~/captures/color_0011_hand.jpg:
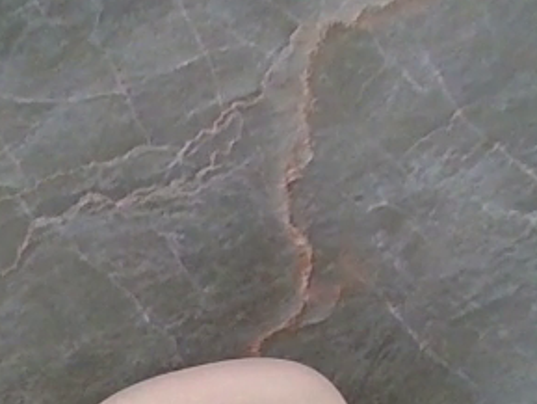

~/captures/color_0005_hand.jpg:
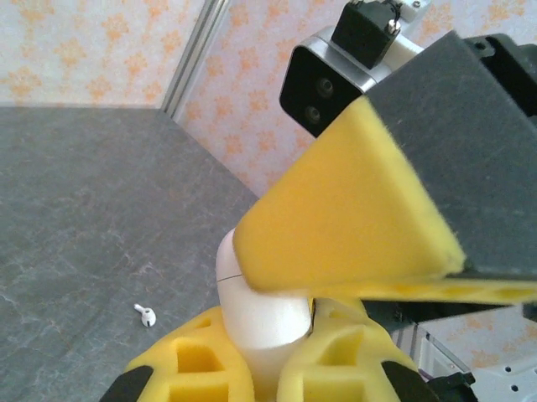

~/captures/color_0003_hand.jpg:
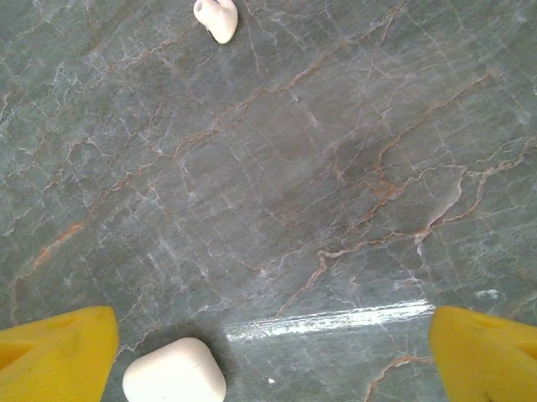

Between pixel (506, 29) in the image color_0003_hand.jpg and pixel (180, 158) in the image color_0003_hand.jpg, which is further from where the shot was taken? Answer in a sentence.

Pixel (180, 158) in the image color_0003_hand.jpg is the more distant one.

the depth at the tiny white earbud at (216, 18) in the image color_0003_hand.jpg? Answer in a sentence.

It's 0.157m away.

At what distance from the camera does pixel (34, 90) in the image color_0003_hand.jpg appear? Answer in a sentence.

That's 0.206m.

